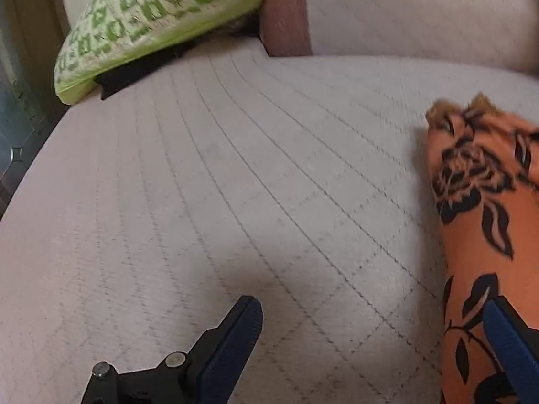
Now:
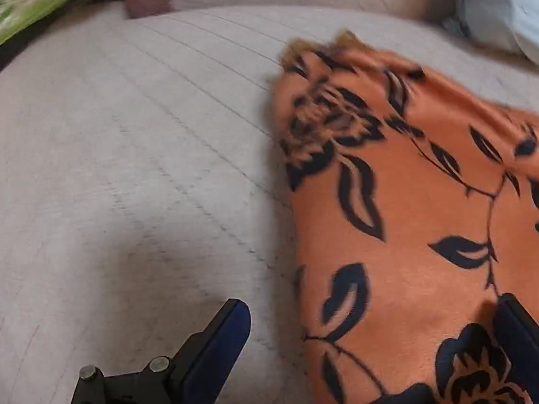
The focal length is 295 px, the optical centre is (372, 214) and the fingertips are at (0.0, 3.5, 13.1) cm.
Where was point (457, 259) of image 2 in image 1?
out of view
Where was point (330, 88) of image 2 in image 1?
[473, 146]
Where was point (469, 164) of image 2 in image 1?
out of view
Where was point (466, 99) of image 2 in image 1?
out of view
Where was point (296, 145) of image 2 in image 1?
[451, 190]
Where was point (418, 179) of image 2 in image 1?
[537, 221]
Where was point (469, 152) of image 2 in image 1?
out of view
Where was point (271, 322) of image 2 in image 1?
[414, 324]
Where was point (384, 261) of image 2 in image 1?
[511, 274]
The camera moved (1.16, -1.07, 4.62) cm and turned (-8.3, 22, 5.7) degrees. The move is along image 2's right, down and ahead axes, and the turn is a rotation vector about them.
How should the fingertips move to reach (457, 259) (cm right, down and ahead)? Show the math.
Same point in image 1: out of view, so can't triangulate
Depth ≈ 12.2 cm
Right of the camera = (x - centre x) · depth / focal length = (457 - 372) · 12.2 / 295 = 3.5 cm
Down from the camera = (y - centre y) · depth / focal length = (259 - 214) · 12.2 / 295 = 1.9 cm
From the fingertips = (right, down, depth) - fingertips = (3.5, 1.9, 12.2) - (0.0, 3.5, 13.1) = (3.5, -1.6, -0.9) cm
Between the fingers? maybe
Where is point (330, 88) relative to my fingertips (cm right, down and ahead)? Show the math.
Same point in image 1: (473, 146)
Lens distortion: too large to triangulate
Depth ≈ 16.7 cm
Right of the camera ≈ -2.5 cm
Down from the camera ≈ -7.7 cm
From the fingertips = (right, down, depth) - fingertips = (-2.5, -7.7, 16.7) - (0.0, 3.5, 13.1) = (-2.5, -11.2, 3.6) cm
Between the fingers? no
